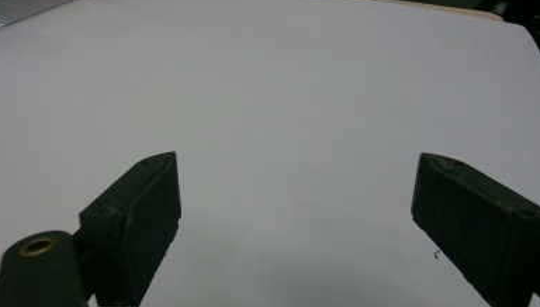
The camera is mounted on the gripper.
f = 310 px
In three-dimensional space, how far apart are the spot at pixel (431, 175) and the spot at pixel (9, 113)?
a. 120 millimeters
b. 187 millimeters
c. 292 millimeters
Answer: c. 292 millimeters
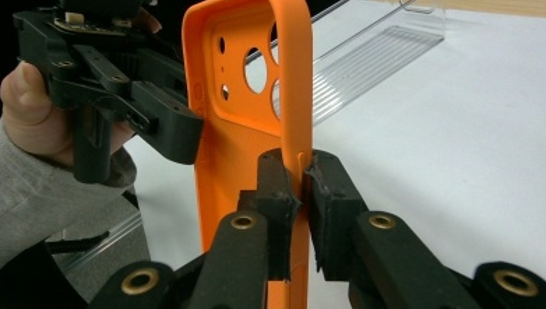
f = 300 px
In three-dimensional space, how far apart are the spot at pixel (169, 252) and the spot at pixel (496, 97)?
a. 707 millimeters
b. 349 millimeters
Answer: b. 349 millimeters
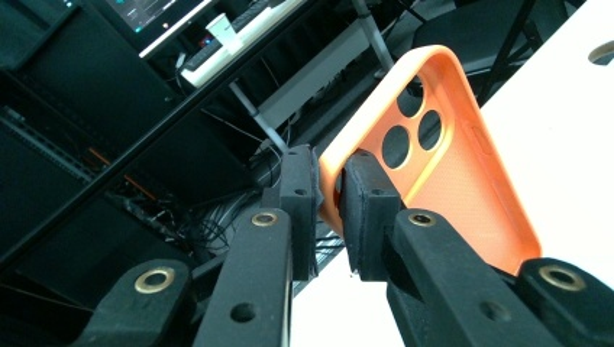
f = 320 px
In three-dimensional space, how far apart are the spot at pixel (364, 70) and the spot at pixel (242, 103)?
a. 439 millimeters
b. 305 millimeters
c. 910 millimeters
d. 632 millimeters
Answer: c. 910 millimeters
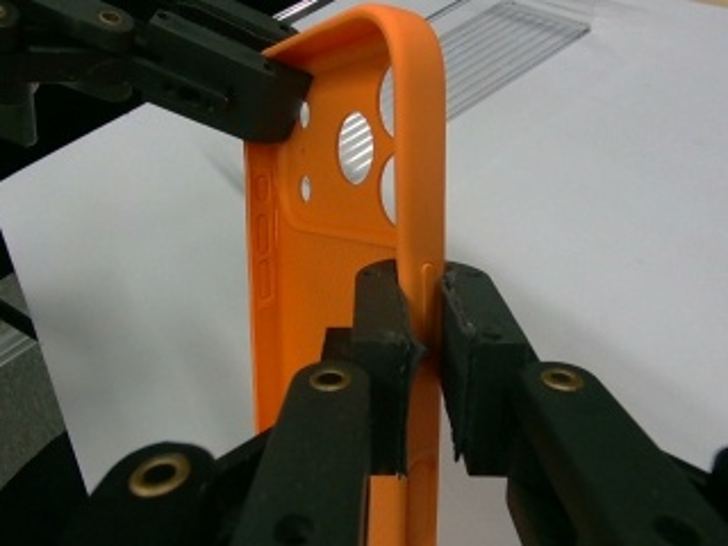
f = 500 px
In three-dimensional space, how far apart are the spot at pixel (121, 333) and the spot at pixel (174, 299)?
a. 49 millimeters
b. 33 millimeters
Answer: b. 33 millimeters
